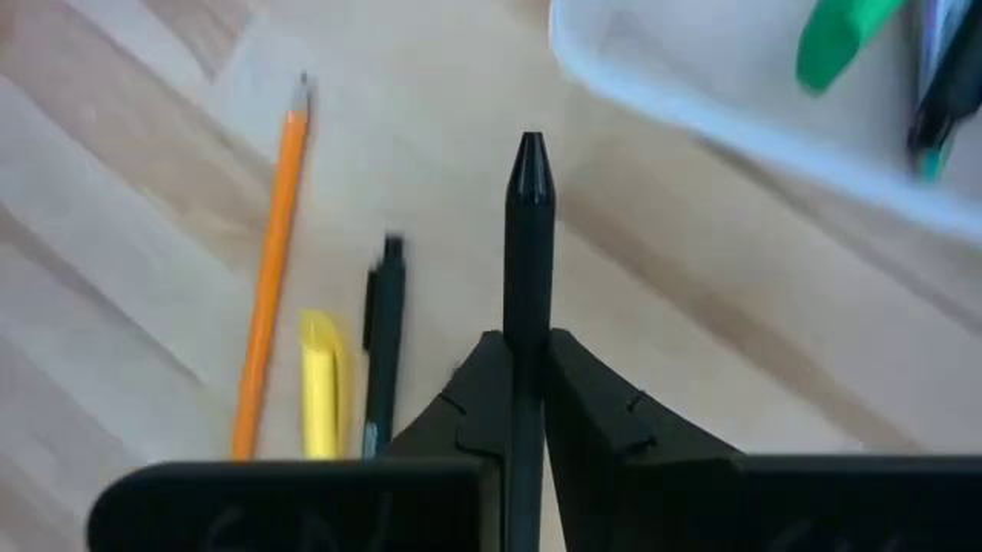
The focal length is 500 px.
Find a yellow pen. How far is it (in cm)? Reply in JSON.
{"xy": [319, 390], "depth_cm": 17.5}
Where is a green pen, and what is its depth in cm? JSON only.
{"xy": [844, 39], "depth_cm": 12.4}
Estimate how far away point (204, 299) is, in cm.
19.2
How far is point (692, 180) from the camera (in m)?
0.154
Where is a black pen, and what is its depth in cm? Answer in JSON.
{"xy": [530, 230], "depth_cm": 9.9}
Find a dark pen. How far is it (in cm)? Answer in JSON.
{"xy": [385, 328], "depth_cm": 17.0}
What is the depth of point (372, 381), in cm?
17.3
